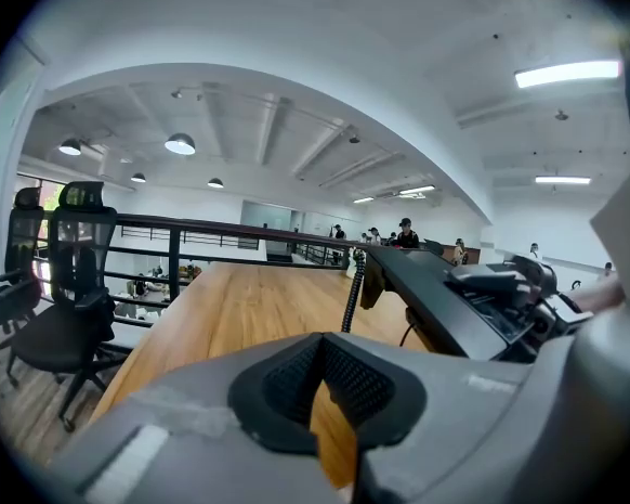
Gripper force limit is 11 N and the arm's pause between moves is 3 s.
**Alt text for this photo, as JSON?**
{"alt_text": "Wide-angle view from a gripper over a wooden desk with a black desk phone, in a bright white office with mesh chairs and people in the background"}

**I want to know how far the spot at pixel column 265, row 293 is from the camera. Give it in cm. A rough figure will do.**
59 cm

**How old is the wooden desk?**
The photo can't show how old the desk is.

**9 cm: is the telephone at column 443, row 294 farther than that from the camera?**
Yes

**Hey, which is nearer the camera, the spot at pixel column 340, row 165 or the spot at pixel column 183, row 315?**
The spot at pixel column 183, row 315

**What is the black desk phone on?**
The wooden desk.

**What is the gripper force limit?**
The gripper force limit is 11 N.

